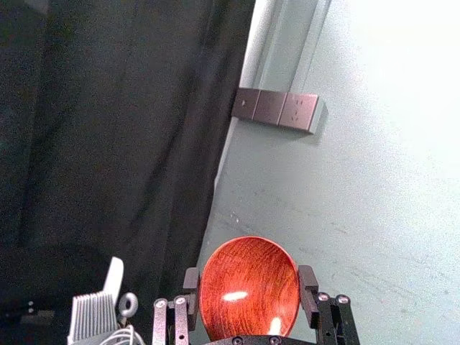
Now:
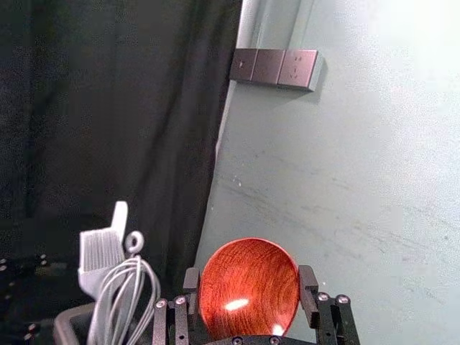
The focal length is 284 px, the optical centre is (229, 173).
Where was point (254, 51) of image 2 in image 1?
[256, 91]
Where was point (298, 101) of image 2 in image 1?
[298, 142]
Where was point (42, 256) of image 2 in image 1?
[30, 303]
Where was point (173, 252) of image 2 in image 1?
[166, 286]
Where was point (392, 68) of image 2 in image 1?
[390, 118]
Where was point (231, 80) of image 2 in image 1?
[233, 117]
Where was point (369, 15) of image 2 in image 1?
[368, 66]
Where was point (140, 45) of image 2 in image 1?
[146, 82]
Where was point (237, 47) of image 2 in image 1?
[240, 86]
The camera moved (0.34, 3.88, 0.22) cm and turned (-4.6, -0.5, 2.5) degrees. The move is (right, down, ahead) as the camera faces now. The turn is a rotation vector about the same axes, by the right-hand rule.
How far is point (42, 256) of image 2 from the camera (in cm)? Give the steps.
In image 1: (30, 303)
Lens distortion: small
Without the rotation = (30, 303) rotated by (4.6, 0.5, -2.5) degrees = (45, 284)
Parallax in y = 284 − 256 = 28 px
Pixels from centre = 284 − 173 = 111 px
Depth = (focal length × move down − pixels from centre × move ahead) / parallax = (284 × 3.88 − 111 × 0.22) / 28 = (1101.92 − 24.42) / 28 = 1077.5 / 28 = 38.5 cm
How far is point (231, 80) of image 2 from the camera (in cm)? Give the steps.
In image 1: (233, 117)
Lens distortion: small
Without the rotation = (233, 117) rotated by (4.6, 0.5, -2.5) degrees = (233, 93)
Parallax in y = 93 − 80 = 13 px
Pixels from centre = 93 − 173 = -80 px
Depth = (focal length × move down − pixels from centre × move ahead) / parallax = (284 × 3.88 − (-80) × 0.22) / 13 = (1101.92 − (-17.6)) / 13 = 1119.52 / 13 = 86.1 cm
